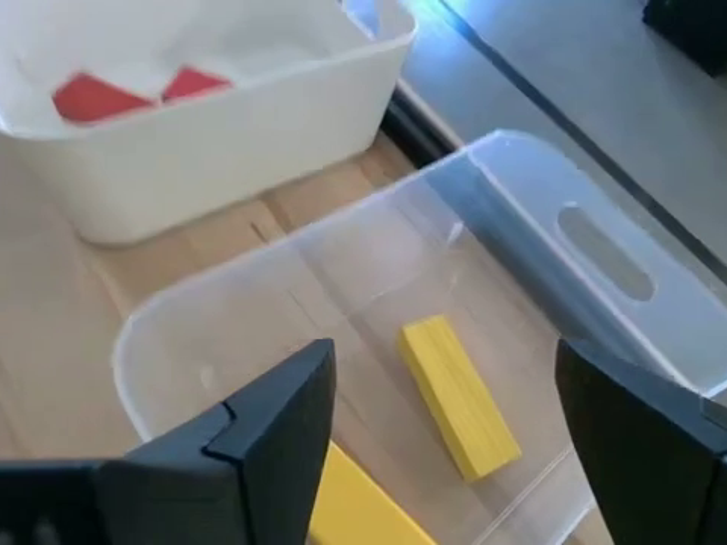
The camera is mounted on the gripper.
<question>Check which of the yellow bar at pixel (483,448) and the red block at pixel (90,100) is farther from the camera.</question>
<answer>red block</answer>
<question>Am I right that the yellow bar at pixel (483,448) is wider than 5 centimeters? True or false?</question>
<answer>False.</answer>
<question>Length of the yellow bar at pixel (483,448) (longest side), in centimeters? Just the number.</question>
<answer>7.2</answer>
